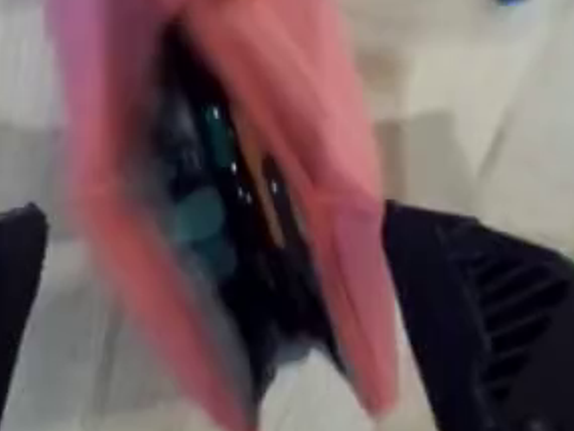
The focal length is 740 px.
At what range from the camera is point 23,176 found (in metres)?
0.287

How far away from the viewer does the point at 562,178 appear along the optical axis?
31.4 centimetres

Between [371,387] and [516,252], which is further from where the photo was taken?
[371,387]

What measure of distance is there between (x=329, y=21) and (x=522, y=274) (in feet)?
0.368

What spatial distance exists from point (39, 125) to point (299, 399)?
17.6 centimetres

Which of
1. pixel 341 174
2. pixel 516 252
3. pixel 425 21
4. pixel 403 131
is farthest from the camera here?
pixel 403 131

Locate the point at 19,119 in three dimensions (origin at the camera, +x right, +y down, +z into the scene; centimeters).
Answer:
(-10.4, -3.7, 27.6)

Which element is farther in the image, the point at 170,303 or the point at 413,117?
the point at 413,117

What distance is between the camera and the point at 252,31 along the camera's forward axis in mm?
191

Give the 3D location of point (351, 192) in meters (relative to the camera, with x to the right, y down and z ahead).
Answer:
(0.019, -0.007, 0.225)

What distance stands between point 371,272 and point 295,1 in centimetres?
8.6

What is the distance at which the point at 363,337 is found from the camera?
9.45 inches

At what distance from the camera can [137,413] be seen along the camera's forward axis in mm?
350

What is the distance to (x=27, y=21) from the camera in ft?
0.850

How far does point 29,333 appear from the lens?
0.323 m

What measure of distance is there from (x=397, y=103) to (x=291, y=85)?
0.100 m

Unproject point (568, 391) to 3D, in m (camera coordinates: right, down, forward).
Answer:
(0.044, 0.028, 0.124)

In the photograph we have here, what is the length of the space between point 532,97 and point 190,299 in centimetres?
15.9

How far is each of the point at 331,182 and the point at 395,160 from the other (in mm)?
87

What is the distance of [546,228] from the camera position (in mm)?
325

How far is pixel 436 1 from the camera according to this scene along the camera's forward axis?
272 millimetres

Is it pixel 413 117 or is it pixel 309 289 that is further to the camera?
pixel 413 117

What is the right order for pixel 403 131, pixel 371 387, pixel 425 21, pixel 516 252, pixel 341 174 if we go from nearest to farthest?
pixel 516 252 → pixel 341 174 → pixel 371 387 → pixel 425 21 → pixel 403 131
